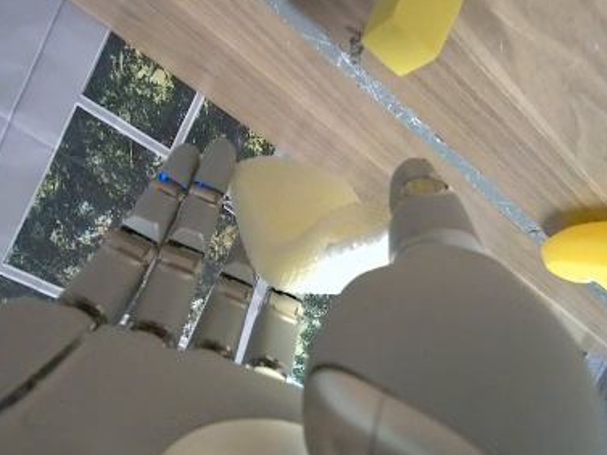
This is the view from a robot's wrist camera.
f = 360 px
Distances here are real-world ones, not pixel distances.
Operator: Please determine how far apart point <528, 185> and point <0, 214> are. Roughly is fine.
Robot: 0.50 meters
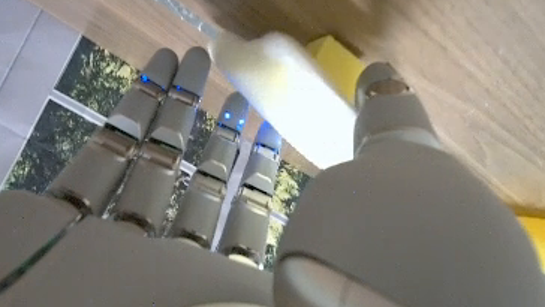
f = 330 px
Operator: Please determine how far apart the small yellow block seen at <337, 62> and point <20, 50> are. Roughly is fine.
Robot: 0.40 meters
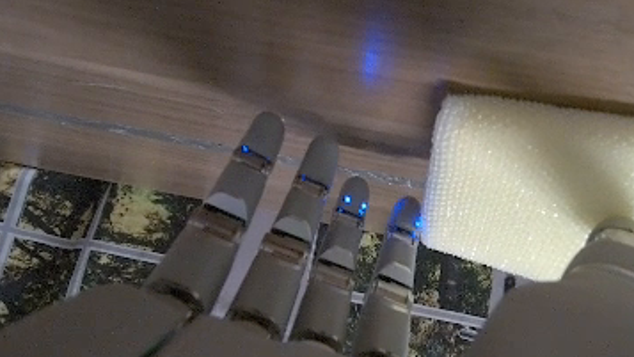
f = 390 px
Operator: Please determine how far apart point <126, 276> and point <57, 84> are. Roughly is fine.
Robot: 0.35 meters
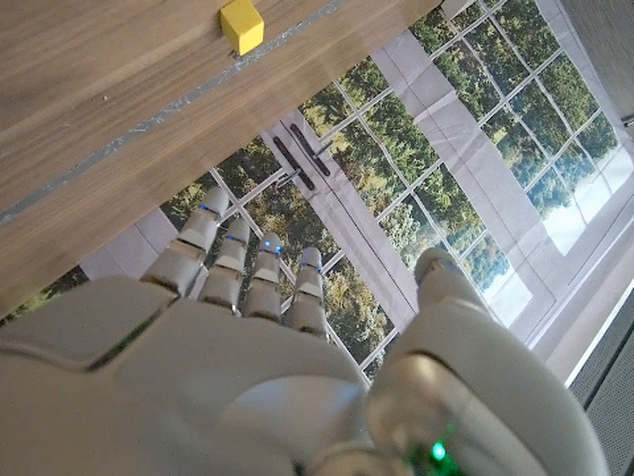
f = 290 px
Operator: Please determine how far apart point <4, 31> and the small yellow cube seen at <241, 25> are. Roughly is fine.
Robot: 0.15 meters
